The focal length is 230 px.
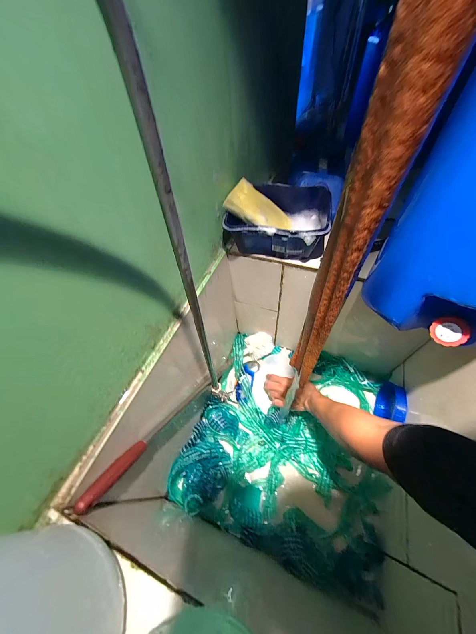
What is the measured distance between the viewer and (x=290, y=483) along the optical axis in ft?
1.83

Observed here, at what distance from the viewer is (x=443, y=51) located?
93 mm

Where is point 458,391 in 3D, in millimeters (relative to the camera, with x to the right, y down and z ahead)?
(363, 122, 380)

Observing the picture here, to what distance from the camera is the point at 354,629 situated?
366 millimetres

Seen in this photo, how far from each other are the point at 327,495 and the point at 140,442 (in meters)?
0.45

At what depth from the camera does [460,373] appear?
384 mm

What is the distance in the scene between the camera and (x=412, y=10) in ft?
0.30

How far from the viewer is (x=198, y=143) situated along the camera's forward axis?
0.53 meters

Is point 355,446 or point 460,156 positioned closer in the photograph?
point 460,156

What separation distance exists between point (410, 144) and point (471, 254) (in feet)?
0.65

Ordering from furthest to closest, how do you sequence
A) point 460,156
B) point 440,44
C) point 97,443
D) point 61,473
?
point 97,443
point 61,473
point 460,156
point 440,44

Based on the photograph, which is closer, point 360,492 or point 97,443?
point 97,443

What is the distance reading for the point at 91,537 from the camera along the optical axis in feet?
0.72

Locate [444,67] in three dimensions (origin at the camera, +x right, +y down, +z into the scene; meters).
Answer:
(0.086, -0.104, 0.097)

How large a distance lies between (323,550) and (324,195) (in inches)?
28.17

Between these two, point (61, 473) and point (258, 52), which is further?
point (258, 52)

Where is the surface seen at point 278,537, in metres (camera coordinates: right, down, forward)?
(0.082, 0.452, 0.474)

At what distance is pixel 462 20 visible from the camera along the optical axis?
87 mm

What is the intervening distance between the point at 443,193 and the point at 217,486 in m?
0.65

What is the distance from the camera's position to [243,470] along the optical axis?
56.1 centimetres

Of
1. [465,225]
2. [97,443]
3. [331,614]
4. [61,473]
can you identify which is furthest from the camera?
[331,614]

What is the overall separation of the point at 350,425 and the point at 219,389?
30.5 centimetres

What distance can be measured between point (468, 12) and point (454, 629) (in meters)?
0.69
